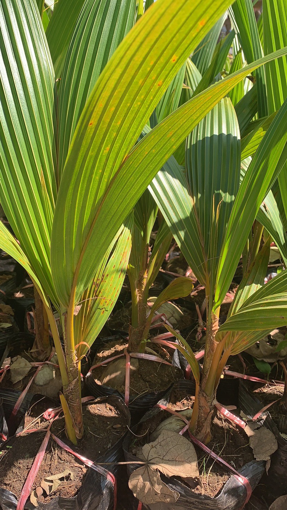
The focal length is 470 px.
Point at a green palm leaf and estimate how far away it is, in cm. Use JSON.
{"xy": [103, 291], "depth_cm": 73.9}
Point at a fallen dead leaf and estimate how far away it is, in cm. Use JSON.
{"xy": [166, 462], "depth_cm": 70.9}
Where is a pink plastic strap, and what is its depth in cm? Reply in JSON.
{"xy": [211, 453], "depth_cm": 73.8}
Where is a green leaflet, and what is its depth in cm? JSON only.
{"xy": [213, 177], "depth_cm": 72.8}
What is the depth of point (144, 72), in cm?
41.7
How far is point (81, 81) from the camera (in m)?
0.615
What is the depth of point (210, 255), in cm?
70.5
